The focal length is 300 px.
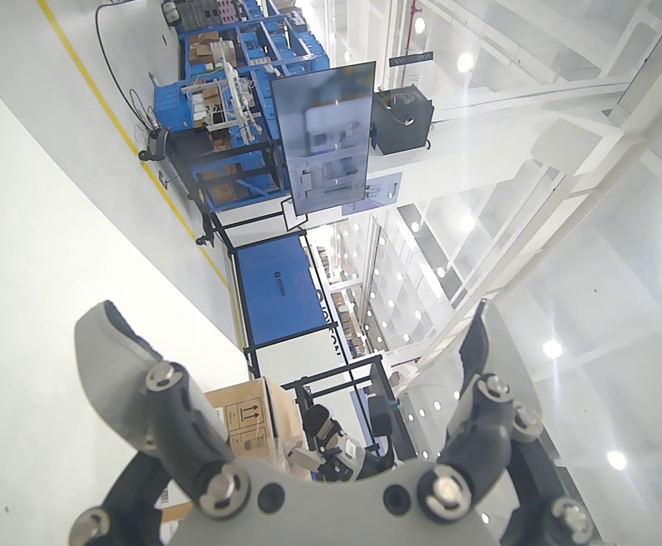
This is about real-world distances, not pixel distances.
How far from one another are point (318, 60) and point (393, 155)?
178.5 cm

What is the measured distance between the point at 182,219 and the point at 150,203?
556 millimetres

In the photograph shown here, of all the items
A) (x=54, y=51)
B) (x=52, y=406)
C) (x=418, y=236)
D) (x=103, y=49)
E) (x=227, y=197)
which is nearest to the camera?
(x=52, y=406)

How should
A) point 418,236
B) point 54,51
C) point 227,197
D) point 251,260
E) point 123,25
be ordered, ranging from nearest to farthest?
point 54,51, point 123,25, point 227,197, point 251,260, point 418,236

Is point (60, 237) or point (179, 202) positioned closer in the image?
point (60, 237)

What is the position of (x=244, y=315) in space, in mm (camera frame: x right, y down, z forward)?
(-1087, 532, 3685)

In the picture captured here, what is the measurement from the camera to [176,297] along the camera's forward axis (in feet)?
1.896

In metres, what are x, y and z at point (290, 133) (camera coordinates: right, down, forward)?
(-0.341, -1.168, 2.531)

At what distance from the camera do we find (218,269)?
329.4cm

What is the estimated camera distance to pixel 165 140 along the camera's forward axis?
222.0 centimetres

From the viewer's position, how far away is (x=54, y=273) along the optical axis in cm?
29.0

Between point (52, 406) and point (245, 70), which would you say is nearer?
point (52, 406)

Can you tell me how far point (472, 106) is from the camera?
12.950 ft

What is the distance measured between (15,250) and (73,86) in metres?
1.869

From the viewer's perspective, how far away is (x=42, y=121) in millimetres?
1200

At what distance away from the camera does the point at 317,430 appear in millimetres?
506

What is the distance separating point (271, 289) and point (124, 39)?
105.60 inches

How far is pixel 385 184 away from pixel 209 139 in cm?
216.4

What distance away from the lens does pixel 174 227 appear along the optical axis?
2394 millimetres

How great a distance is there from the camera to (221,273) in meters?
3.390

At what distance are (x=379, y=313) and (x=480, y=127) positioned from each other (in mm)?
4479

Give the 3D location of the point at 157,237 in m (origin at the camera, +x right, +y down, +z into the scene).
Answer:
(-1.206, -0.248, 2.054)

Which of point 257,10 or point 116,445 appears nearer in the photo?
point 116,445
